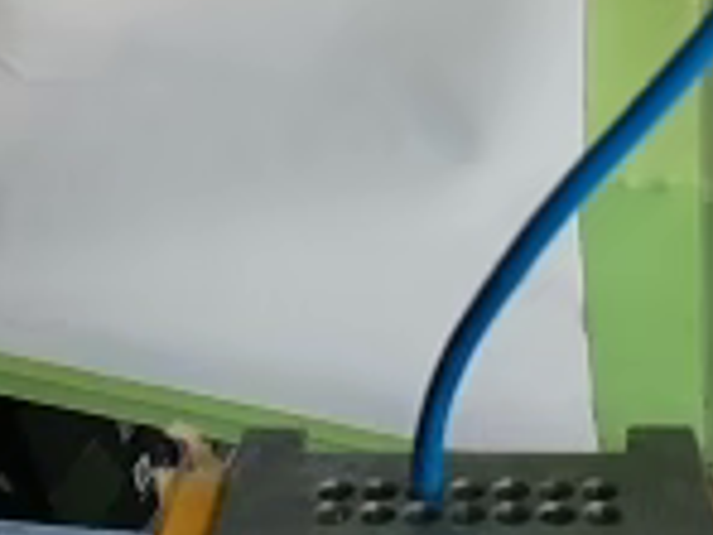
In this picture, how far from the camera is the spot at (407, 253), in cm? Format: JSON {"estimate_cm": 39.2}
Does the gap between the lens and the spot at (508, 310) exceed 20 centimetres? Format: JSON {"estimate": true}
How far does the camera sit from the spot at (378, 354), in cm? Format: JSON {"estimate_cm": 43.1}
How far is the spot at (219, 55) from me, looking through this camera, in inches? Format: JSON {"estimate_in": 14.8}
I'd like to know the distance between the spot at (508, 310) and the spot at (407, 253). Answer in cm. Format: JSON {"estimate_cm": 3.2}
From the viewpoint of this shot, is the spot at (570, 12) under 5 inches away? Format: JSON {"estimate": false}
